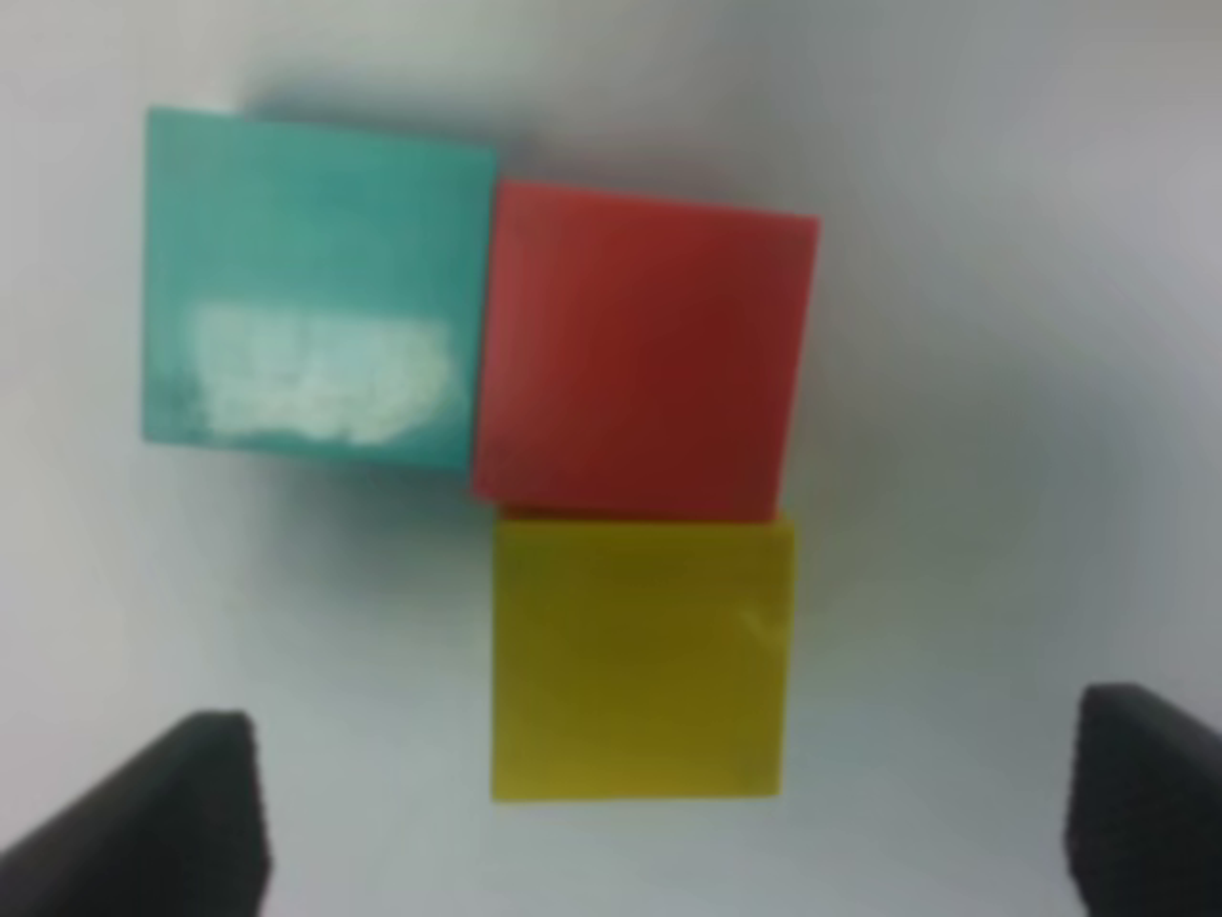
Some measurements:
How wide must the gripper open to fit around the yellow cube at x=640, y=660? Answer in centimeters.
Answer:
4.0 centimeters
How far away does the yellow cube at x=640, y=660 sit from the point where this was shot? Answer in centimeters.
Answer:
15.6 centimeters
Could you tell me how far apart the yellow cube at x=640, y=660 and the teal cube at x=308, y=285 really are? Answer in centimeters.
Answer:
6.5 centimeters
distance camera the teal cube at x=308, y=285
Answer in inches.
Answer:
5.6 inches
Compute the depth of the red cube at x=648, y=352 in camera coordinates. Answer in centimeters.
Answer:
14.7 centimeters
